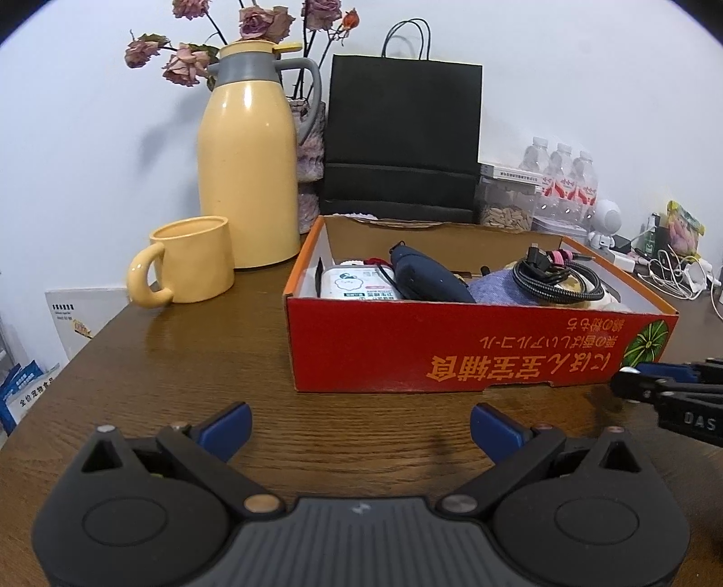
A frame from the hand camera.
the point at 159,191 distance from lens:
0.616 m
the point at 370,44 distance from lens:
0.473 m
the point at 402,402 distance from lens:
0.215 m
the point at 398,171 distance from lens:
0.509 m
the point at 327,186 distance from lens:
0.526 m
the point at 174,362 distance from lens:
0.243 m
